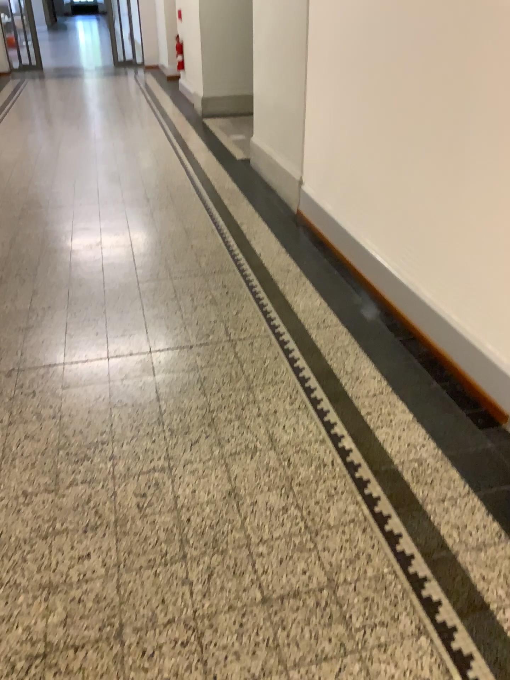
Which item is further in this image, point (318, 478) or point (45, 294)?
point (45, 294)

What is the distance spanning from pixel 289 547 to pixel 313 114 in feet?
10.1

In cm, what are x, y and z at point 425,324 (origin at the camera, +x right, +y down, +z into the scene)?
(83, -4, 273)

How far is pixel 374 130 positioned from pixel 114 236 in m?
1.98

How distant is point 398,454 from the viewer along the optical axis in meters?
2.14

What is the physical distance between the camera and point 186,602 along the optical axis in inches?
63.8

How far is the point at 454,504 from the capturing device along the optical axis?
75.8 inches

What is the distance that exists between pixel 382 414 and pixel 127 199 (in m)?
3.28

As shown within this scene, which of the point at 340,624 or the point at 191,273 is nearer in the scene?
the point at 340,624

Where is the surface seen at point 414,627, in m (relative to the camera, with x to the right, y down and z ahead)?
(0.44, 0.81, 1.55)

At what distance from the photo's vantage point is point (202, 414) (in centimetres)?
235

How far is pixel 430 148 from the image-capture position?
8.43ft

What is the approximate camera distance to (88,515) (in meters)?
1.90

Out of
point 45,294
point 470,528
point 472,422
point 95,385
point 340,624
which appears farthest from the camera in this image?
point 45,294

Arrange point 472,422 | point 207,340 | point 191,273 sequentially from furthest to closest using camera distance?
point 191,273 → point 207,340 → point 472,422

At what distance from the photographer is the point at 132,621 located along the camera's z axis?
1.58 meters

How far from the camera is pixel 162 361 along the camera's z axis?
8.85 feet

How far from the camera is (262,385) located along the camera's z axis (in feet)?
8.28

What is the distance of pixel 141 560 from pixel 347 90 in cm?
281

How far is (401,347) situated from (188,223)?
215 centimetres

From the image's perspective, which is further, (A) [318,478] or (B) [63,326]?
(B) [63,326]

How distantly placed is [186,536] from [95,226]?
3014mm

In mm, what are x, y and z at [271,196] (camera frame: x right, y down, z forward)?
(146, -1165, 4848)
